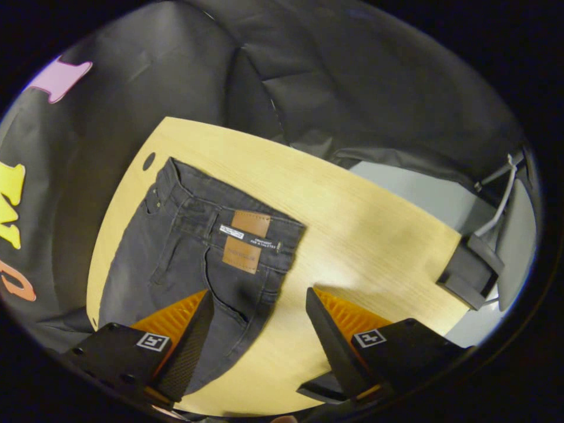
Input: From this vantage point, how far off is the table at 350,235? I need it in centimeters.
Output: approximately 17.8 cm
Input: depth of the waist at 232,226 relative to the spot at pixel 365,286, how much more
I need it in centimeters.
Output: approximately 6.1 cm
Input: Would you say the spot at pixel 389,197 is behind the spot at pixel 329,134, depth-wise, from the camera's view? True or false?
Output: false
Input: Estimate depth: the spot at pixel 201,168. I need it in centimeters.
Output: approximately 27.7 cm
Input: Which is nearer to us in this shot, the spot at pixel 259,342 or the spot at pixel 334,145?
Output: the spot at pixel 259,342
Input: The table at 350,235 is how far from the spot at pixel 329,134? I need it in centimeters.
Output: approximately 78.6 cm
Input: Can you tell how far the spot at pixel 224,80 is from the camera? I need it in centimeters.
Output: approximately 47.3 cm
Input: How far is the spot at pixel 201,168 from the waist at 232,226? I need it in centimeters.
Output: approximately 13.3 cm
